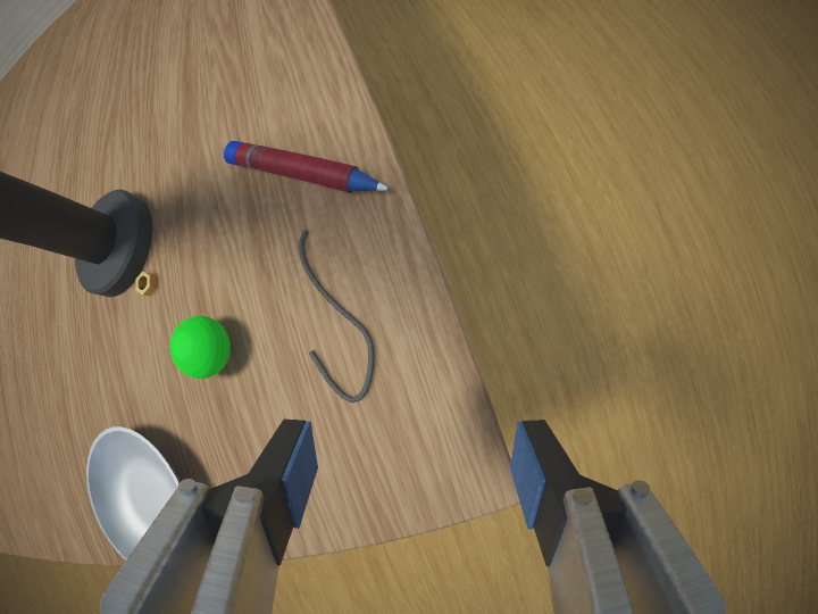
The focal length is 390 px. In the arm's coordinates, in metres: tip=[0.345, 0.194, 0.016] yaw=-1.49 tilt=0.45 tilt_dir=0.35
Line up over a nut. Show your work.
Nut: pixel (150, 283)
Spot straight below the gripper: (438, 404)
Gap right in the picture ≈ -0.212 m
Gap up in the picture ≈ 0.076 m
Picture right, in the arm's axes = (cos(yaw), sin(yaw)) = (cos(-1.49), sin(-1.49)) = (0.081, -0.997)
Picture up, in the arm's axes = (-sin(yaw), cos(yaw)) = (0.997, 0.081)
Move = gap right × picture right + gap up × picture up = -0.212 × (0.081, -0.997) + 0.076 × (0.997, 0.081) = (0.059, 0.218) m
Goal = tip + move = (0.345, 0.194) + (0.059, 0.218) = (0.404, 0.412) m
Distance to move = √(0.059² + 0.218²) = 0.226 m
Already lined up (within 0.02 m)? 0.226 ≥ 0.02, so no
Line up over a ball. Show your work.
Ball: pixel (200, 347)
Spot straight below the gripper: (438, 404)
Gap right in the picture ≈ -0.135 m
Gap up in the picture ≈ 0.030 m
Picture right, in the arm's axes = (cos(yaw), sin(yaw)) = (cos(-1.49), sin(-1.49)) = (0.081, -0.997)
Picture up, in the arm's axes = (-sin(yaw), cos(yaw)) = (0.997, 0.081)
Move = gap right × picture right + gap up × picture up = -0.135 × (0.081, -0.997) + 0.030 × (0.997, 0.081) = (0.019, 0.137) m
Goal = tip + move = (0.345, 0.194) + (0.019, 0.137) = (0.364, 0.331) m
Distance to move = √(0.019² + 0.137²) = 0.138 m
Already lined up (within 0.02 m)? 0.138 ≥ 0.02, so no
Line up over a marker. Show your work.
Marker: pixel (300, 167)
Spot straight below the gripper: (438, 404)
Gap right in the picture ≈ -0.085 m
Gap up in the picture ≈ 0.144 m
Picture right, in the arm's axes = (cos(yaw), sin(yaw)) = (cos(-1.49), sin(-1.49)) = (0.081, -0.997)
Picture up, in the arm's axes = (-sin(yaw), cos(yaw)) = (0.997, 0.081)
Move = gap right × picture right + gap up × picture up = -0.085 × (0.081, -0.997) + 0.144 × (0.997, 0.081) = (0.137, 0.096) m
Goal = tip + move = (0.345, 0.194) + (0.137, 0.096) = (0.482, 0.290) m
Distance to move = √(0.137² + 0.096²) = 0.167 m
Already lined up (within 0.02 m)? 0.167 ≥ 0.02, so no
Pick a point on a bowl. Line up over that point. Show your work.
Bowl: pixel (127, 486)
Spot straight below the gripper: (438, 404)
Gap right in the picture ≈ -0.246 m
Gap up in the picture ≈ -0.085 m
Picture right, in the arm's axes = (cos(yaw), sin(yaw)) = (cos(-1.49), sin(-1.49)) = (0.081, -0.997)
Picture up, in the arm's axes = (-sin(yaw), cos(yaw)) = (0.997, 0.081)
Move = gap right × picture right + gap up × picture up = -0.246 × (0.081, -0.997) + (-0.085) × (0.997, 0.081) = (-0.105, 0.238) m
Goal = tip + move = (0.345, 0.194) + (-0.105, 0.238) = (0.240, 0.432) m
Distance to move = √((-0.105)² + 0.238²) = 0.260 m
Already lined up (within 0.02 m)? 0.260 ≥ 0.02, so no
